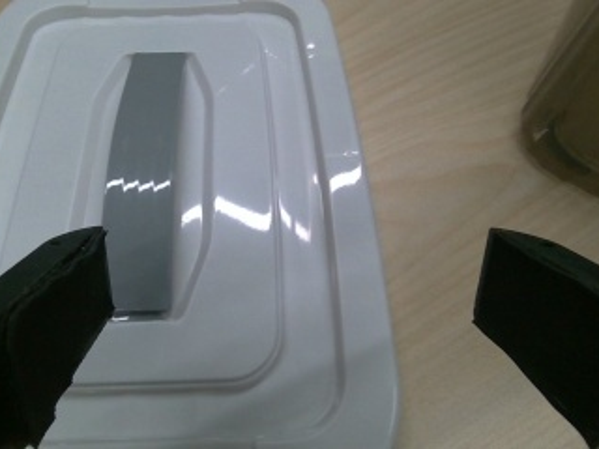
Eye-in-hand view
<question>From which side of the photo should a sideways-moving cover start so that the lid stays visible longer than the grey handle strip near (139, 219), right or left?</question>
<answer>left</answer>
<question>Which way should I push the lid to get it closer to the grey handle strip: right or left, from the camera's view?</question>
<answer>left</answer>
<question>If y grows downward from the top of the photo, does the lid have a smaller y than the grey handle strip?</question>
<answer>no</answer>
